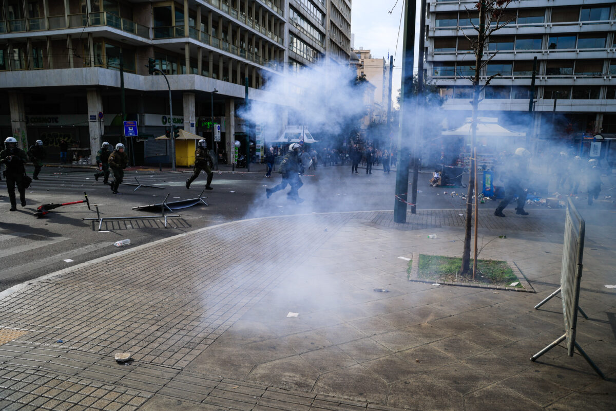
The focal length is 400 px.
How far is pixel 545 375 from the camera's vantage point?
324 cm

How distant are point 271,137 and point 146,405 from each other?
58.6 feet

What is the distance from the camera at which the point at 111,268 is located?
587 cm

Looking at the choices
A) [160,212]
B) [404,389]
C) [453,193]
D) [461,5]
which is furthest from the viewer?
[461,5]

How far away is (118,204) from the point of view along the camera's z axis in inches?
457

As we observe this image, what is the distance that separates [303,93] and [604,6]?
1622 inches

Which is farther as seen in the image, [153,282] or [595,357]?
[153,282]

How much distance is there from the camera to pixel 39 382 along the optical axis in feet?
10.2

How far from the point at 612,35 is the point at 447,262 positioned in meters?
48.9

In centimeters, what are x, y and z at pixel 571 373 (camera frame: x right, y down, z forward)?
(219, 139, 329)

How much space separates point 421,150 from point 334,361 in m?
16.9

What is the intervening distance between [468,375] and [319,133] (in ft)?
62.2

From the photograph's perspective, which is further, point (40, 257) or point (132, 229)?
point (132, 229)

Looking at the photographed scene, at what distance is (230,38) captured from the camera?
3206 cm

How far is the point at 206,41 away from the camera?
30344 mm

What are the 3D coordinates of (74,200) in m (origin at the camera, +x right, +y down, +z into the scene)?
(-7.20, -0.17, 12.23)

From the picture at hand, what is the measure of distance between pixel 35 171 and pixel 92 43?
1439 centimetres

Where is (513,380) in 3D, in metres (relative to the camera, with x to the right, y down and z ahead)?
(1.64, 1.40, 3.17)

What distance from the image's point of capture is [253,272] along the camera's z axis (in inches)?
228

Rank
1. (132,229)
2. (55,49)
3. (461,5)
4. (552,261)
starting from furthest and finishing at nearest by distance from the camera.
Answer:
(461,5)
(55,49)
(132,229)
(552,261)

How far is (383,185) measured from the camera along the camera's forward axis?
62.4 ft

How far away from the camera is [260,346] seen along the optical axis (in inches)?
146
